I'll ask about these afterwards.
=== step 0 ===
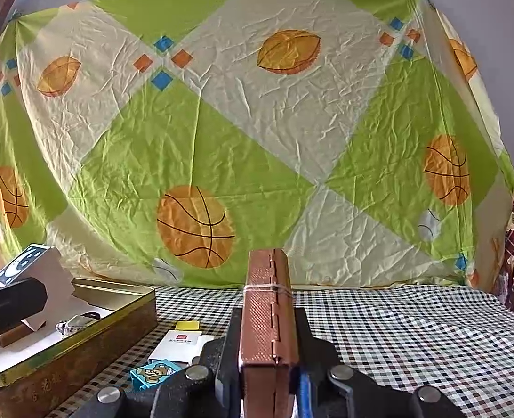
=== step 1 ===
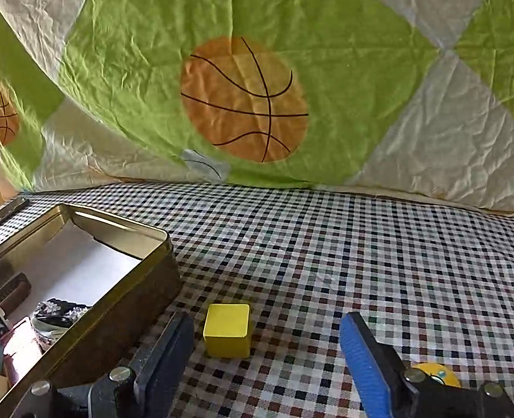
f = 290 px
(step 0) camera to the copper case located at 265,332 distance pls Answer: 8.6cm
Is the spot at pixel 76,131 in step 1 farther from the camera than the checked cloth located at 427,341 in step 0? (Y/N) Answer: Y
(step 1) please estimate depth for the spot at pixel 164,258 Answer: 21.0cm
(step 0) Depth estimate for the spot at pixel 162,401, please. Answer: 5.9cm
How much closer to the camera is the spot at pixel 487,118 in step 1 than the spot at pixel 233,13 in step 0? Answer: 29.4cm
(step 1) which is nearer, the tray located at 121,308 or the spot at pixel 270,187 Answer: the tray located at 121,308
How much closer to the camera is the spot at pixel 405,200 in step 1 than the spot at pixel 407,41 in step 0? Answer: 19.6cm
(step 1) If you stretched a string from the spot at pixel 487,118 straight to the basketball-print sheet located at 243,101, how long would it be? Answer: 30.2cm
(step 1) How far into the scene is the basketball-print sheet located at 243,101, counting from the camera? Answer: 32.2cm
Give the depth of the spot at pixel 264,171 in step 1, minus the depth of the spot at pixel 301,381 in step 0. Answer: 30.3cm
